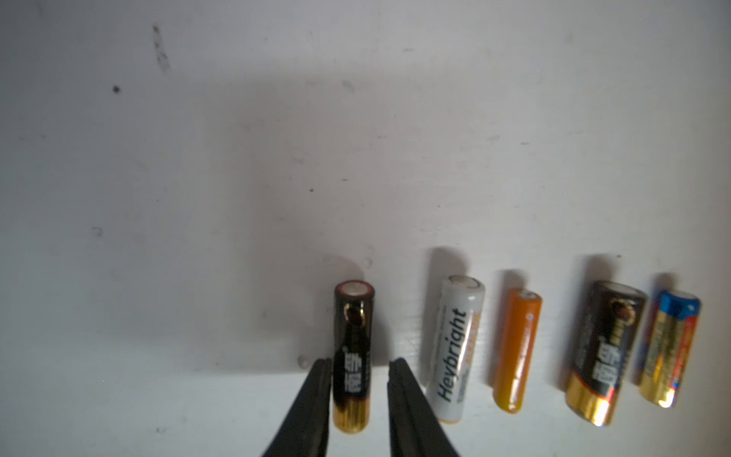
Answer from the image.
pointing at the white battery seen at (x=458, y=347): required horizontal and vertical move
A: right: 3.2cm, then up: 1.5cm
B: left: 3.2cm, then up: 1.5cm
Answer:
A
Give me the side offset to the black-and-gold battery seen at (x=353, y=355), measured from the fingertips.
Answer:
Left: 0.3cm.
Vertically, in the gripper's view, how far is the black-and-gold battery seen at (x=353, y=355) from the jaws' center line?
Answer:
Up: 1.4cm.
